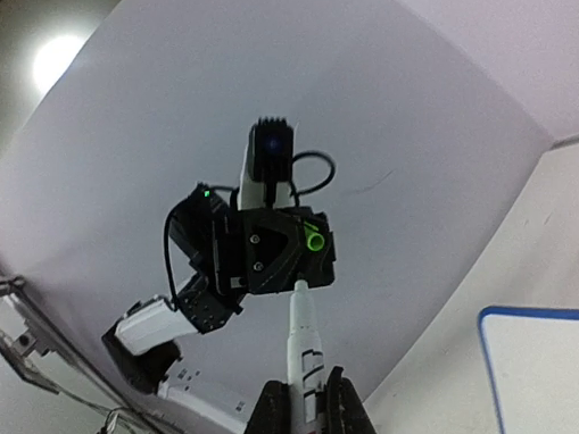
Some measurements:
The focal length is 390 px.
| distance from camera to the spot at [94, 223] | 75.4 cm |
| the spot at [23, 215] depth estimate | 75.0 cm |
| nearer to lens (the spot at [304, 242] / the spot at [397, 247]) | the spot at [304, 242] |
